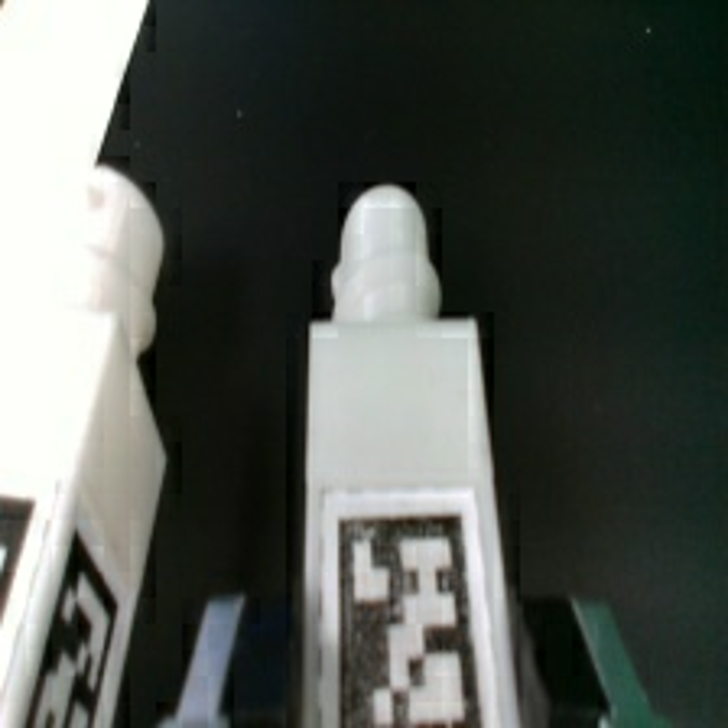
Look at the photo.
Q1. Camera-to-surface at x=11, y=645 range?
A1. ~7.2 centimetres

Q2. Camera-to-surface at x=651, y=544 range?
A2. ~11.4 centimetres

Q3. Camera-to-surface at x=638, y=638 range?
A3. ~10.7 centimetres

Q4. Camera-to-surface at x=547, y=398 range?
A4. ~12.5 centimetres

